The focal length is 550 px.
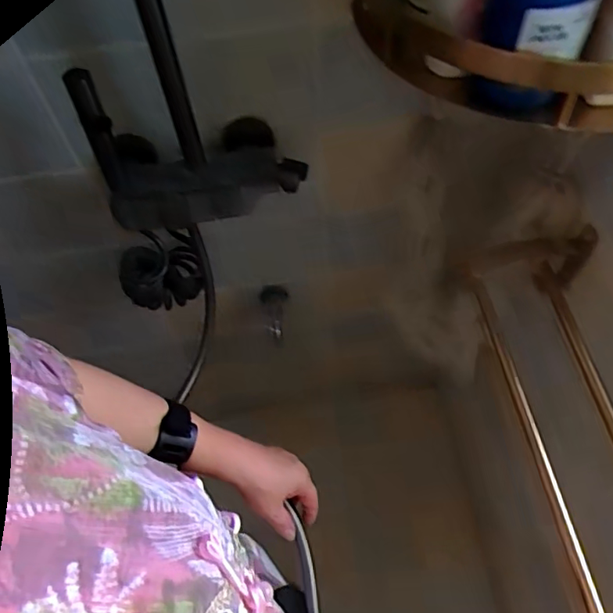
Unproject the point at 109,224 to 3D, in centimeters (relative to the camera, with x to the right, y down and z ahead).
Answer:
(-26.3, -10.9, 72.7)

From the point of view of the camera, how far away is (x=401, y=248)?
849 millimetres

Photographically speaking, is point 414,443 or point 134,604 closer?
point 134,604

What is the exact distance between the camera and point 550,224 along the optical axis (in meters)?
0.632

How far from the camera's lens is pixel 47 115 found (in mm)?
615

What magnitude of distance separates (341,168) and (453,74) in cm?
31.4

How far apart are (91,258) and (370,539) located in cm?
80.5

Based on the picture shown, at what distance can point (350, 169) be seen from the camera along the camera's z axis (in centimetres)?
75.6

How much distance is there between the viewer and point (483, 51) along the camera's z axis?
1.341 feet

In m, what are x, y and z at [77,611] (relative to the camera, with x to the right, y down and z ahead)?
(-0.090, 0.119, 0.213)

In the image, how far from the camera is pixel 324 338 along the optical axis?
1.064 metres

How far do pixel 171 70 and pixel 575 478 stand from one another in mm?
727

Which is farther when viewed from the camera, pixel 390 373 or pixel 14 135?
pixel 390 373

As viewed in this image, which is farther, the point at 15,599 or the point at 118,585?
the point at 118,585

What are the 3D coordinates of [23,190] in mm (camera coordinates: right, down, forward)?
(-356, -146, 684)

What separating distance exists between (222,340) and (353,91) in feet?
1.737

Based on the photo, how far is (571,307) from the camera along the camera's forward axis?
680mm

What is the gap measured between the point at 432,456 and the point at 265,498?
70.3 centimetres

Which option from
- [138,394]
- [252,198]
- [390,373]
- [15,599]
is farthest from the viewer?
[390,373]

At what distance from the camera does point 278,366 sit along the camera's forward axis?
113.6 cm

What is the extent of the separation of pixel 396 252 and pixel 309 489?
0.427 m

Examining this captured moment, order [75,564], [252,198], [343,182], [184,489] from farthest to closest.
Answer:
[343,182] → [252,198] → [184,489] → [75,564]

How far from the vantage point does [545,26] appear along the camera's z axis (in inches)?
14.99
